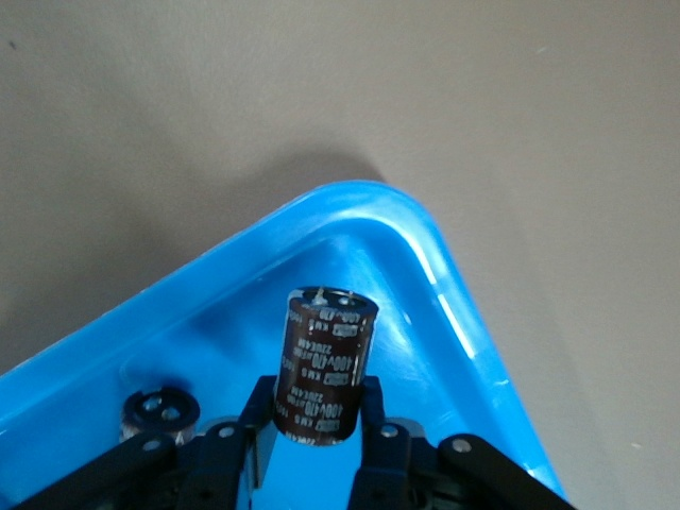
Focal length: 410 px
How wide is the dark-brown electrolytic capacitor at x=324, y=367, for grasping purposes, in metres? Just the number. 0.027
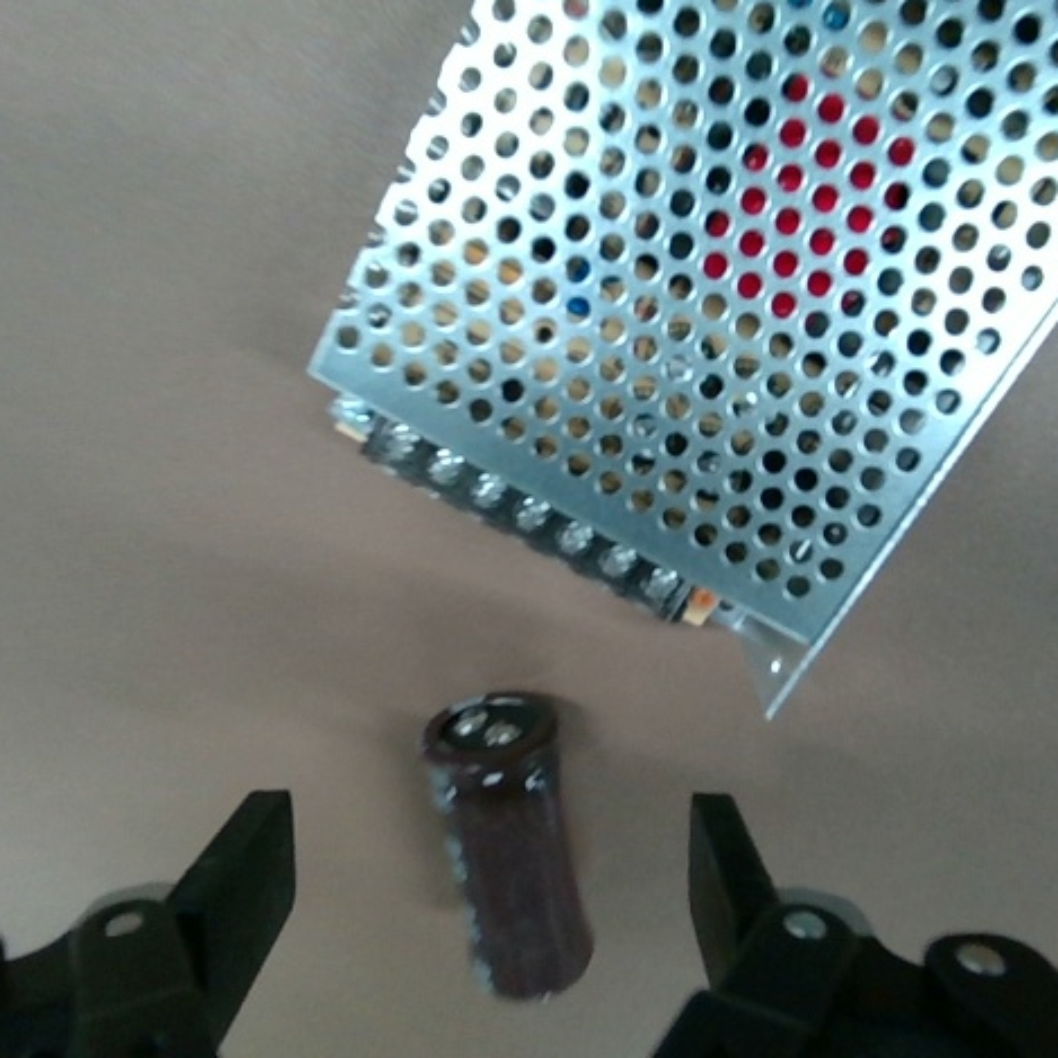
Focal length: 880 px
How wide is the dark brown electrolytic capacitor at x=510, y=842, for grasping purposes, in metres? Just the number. 0.026
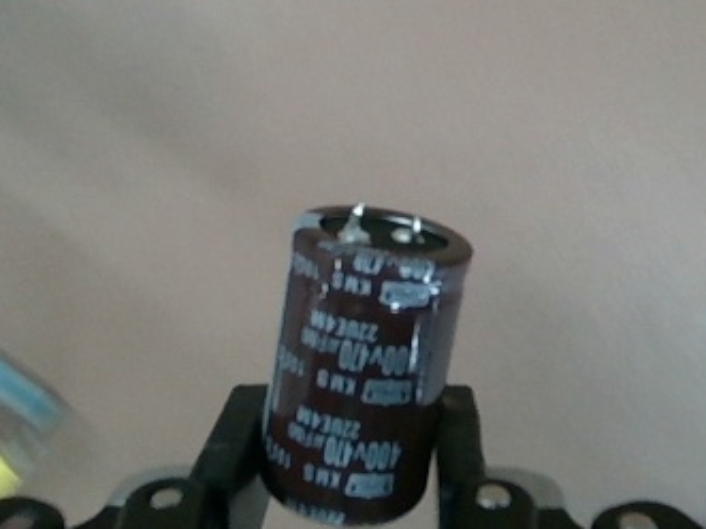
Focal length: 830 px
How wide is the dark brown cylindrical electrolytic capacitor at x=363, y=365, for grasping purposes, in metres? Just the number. 0.028
